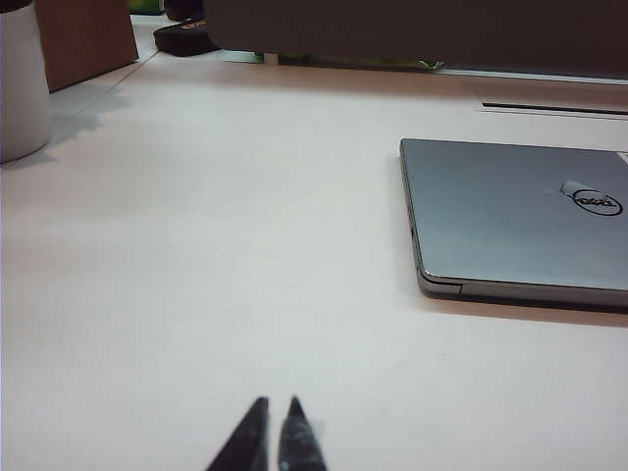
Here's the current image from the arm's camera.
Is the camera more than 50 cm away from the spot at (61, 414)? no
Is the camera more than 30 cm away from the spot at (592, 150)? yes
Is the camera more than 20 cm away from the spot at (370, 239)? yes
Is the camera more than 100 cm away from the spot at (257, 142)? no
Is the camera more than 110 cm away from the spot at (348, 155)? no
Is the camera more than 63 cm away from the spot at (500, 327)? no
